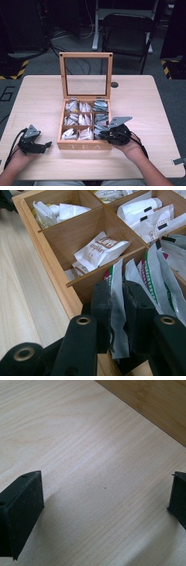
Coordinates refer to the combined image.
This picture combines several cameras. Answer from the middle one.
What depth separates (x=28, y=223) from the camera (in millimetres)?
169

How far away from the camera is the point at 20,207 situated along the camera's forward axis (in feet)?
0.611

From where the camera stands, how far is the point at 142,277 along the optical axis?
0.106 m

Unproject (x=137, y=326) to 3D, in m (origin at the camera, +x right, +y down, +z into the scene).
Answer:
(0.019, 0.019, 0.072)

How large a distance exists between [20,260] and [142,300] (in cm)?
21.5

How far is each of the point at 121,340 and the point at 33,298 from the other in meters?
0.150

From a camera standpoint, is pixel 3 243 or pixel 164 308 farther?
pixel 3 243

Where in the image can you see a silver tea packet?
(115, 306)

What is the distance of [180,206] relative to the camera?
6.61 inches

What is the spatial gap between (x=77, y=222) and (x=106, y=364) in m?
0.135

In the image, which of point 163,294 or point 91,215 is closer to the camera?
point 163,294

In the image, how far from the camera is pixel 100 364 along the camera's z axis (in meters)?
0.089

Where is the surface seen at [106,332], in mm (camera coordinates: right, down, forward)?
(6, 22, 74)

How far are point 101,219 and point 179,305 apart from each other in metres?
0.131

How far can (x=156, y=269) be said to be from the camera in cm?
11.3

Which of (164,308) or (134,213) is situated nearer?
(164,308)

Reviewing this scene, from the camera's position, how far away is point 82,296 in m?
0.139

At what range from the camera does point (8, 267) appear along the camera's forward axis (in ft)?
0.791
